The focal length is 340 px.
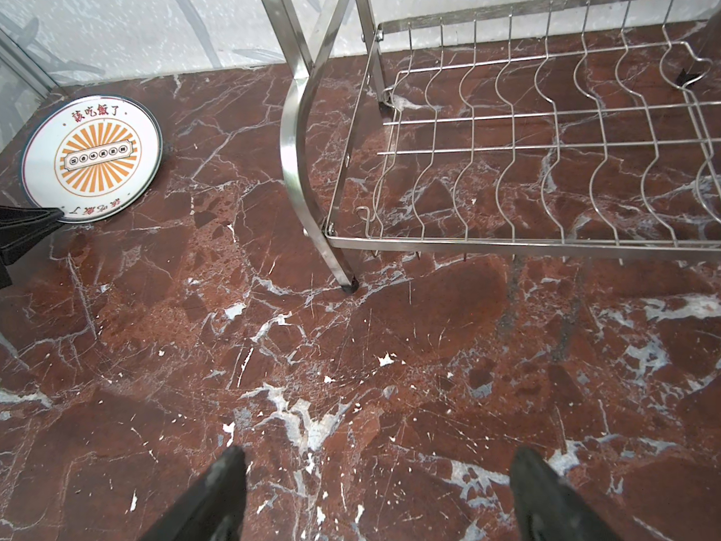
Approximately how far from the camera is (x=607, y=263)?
274 mm

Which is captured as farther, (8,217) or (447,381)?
(8,217)

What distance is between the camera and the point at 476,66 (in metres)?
0.416

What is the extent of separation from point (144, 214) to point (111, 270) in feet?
0.245

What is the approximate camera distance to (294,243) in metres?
0.362

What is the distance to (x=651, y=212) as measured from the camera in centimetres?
28.2

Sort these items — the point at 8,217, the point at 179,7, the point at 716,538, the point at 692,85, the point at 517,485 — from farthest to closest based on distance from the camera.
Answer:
1. the point at 179,7
2. the point at 8,217
3. the point at 692,85
4. the point at 716,538
5. the point at 517,485

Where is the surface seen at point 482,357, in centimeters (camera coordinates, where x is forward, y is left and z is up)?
(26.6, -9.5, -6.3)

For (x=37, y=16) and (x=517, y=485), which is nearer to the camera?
(x=517, y=485)

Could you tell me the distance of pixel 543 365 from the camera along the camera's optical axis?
9.97 inches

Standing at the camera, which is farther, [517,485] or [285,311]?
[285,311]

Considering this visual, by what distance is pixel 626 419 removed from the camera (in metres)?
0.226

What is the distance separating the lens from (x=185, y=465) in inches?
11.27

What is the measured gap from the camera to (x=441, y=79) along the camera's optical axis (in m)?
0.421

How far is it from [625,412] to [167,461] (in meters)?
0.347

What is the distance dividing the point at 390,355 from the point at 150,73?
0.671 metres

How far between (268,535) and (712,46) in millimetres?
591

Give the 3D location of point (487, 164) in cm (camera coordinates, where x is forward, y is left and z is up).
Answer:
(34.7, -13.0, 10.1)

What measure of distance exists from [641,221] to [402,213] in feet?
0.675

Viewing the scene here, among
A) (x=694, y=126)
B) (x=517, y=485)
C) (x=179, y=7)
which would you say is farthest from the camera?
(x=179, y=7)

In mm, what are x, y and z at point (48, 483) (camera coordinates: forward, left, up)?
(309, 267, -171)

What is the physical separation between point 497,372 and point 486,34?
412 mm

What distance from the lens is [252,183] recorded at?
41.8 centimetres
